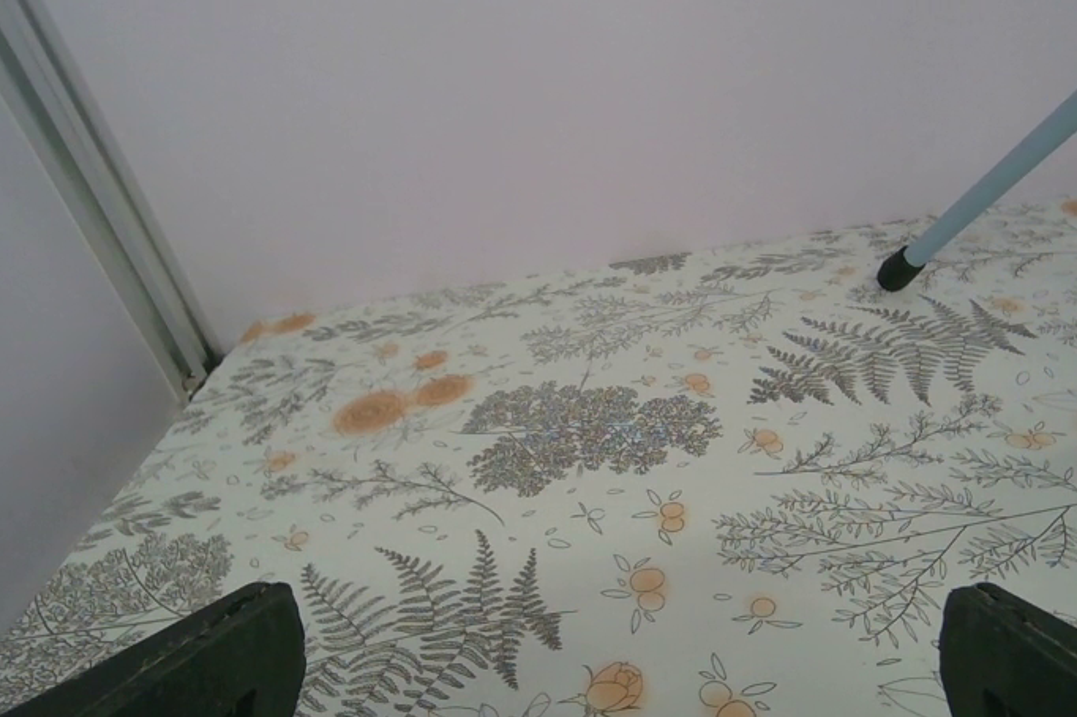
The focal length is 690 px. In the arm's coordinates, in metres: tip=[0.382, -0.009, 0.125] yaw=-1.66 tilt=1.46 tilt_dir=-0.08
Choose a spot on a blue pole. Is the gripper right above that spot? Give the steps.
Blue pole: pixel (984, 196)
Going straight down, the gripper lands: below the image
Offset right in the image ≈ 0.176 m
Offset up in the image ≈ 0.270 m
Image right, in the arm's axes = (cos(yaw), sin(yaw)) = (cos(-1.66), sin(-1.66)) = (-0.089, -0.996)
Image up, in the arm's axes = (-sin(yaw), cos(yaw)) = (0.996, -0.089)
Move = offset right × image right + offset up × image up = 0.176 × (-0.089, -0.996) + 0.270 × (0.996, -0.089) = (0.253, -0.199) m
New position = tip + move = (0.382, -0.009) + (0.253, -0.199) = (0.635, -0.208) m
Length of the move = √(0.253² + (-0.199)²) = 0.322 m
Lined up (within 0.02 m)? 0.322 ≥ 0.02, so no
